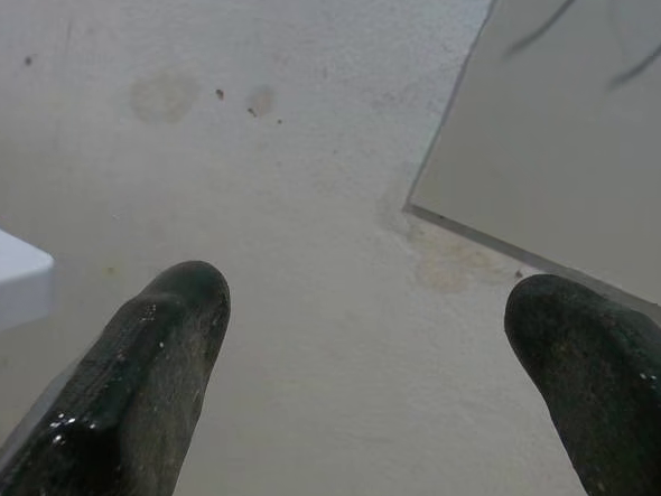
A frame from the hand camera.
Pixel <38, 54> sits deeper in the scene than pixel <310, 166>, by 9.4 cm.
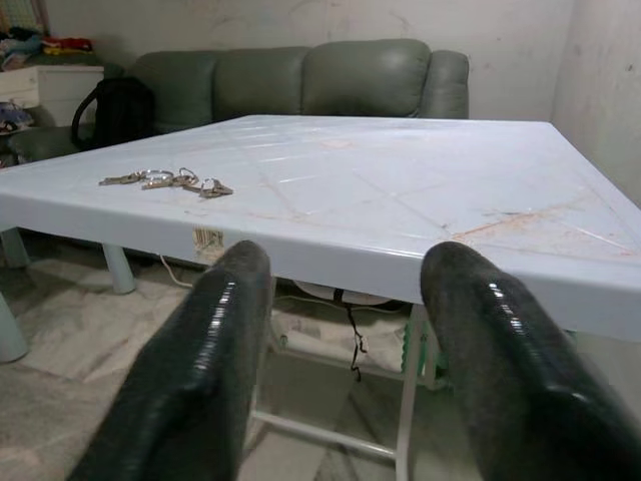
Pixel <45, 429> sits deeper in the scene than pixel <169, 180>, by 57.1 cm.
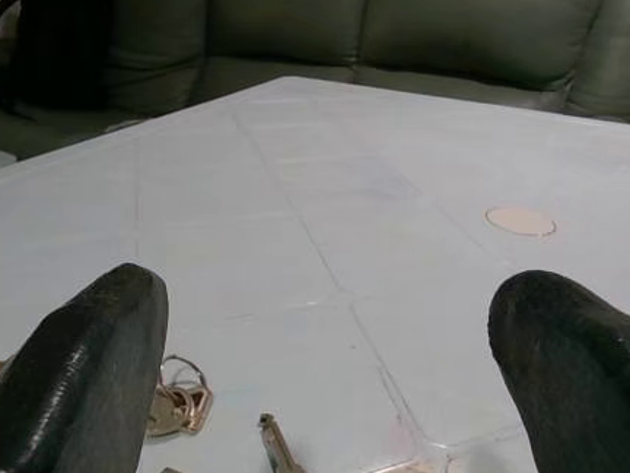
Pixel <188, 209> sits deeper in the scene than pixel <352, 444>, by 18.9 cm.
